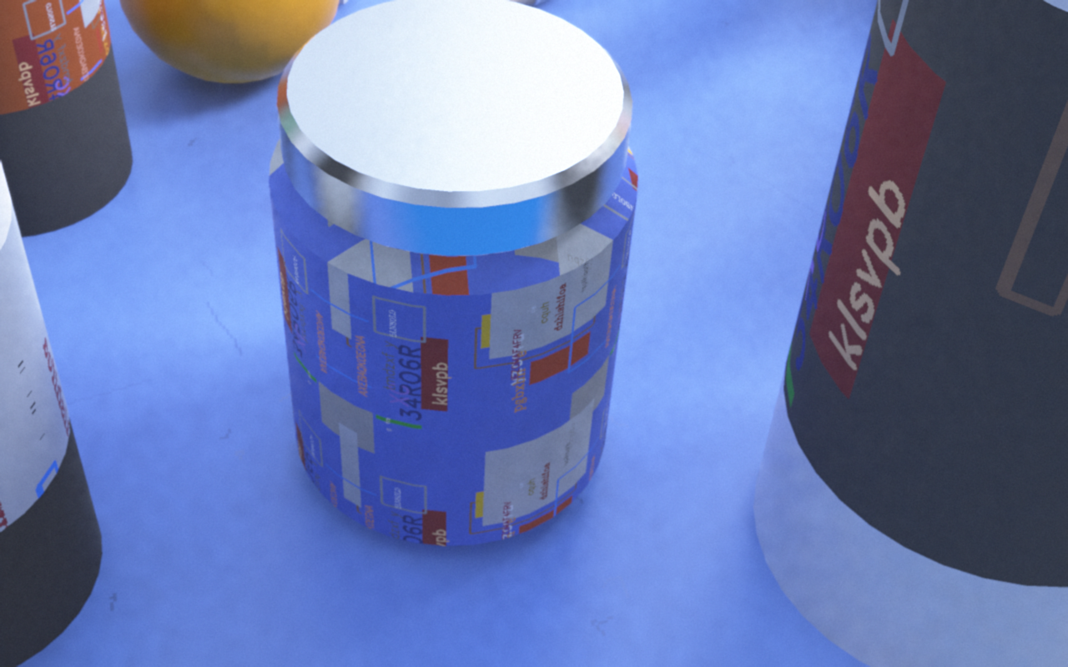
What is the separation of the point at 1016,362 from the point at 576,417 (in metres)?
0.096

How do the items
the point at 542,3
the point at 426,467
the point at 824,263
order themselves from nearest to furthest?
the point at 824,263 < the point at 426,467 < the point at 542,3

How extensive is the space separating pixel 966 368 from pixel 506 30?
0.362 ft

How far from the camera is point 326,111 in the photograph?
258 mm

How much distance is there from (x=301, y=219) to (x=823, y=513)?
4.65 inches

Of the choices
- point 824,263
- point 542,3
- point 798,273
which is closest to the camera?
point 824,263

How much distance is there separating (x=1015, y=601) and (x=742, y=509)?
7.2cm

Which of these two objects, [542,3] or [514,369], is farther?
[542,3]

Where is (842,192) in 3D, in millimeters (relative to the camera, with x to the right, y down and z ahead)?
(55, -25, 254)

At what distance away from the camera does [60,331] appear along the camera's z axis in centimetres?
35.5

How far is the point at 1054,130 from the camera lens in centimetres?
20.2

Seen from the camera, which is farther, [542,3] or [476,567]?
[542,3]

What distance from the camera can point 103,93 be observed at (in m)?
0.372

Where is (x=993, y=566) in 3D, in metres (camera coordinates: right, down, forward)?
(0.085, 0.043, 0.263)

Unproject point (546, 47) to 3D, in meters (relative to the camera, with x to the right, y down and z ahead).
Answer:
(0.003, -0.056, 0.276)

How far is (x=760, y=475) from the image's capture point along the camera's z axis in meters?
0.321

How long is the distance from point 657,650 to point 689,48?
8.95 inches

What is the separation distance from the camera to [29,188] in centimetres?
36.9

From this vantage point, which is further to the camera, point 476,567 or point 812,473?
point 476,567

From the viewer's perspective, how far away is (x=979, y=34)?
20.4 centimetres

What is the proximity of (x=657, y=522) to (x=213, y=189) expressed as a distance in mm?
162

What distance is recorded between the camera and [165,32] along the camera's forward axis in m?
0.400

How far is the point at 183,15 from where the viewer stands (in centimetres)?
39.4
